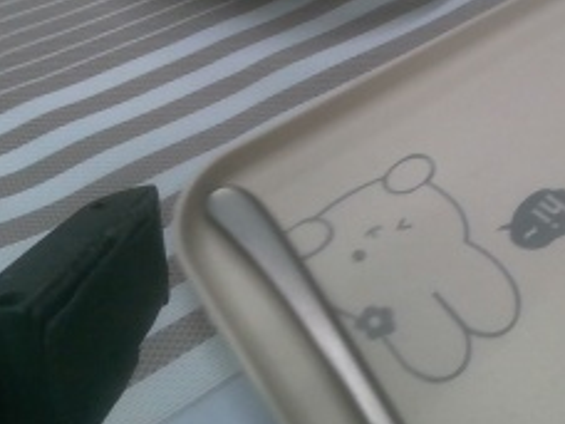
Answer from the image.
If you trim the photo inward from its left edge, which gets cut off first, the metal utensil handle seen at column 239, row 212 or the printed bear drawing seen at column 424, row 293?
the metal utensil handle

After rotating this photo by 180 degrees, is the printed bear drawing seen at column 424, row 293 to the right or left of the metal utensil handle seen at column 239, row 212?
left

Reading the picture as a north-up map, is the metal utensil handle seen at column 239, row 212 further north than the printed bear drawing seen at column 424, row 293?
yes

